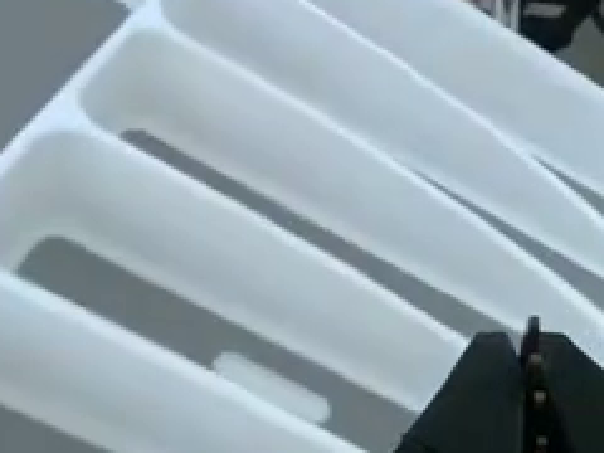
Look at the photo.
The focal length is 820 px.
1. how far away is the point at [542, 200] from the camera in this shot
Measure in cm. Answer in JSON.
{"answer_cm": 36.2}
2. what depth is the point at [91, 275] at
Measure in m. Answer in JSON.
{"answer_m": 0.280}
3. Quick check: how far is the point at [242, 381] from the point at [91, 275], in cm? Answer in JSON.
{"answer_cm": 5.9}
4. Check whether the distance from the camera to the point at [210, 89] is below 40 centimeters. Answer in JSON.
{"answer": true}
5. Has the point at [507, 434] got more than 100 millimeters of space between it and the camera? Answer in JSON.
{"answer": false}
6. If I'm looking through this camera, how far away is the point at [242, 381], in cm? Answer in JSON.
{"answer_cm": 27.4}
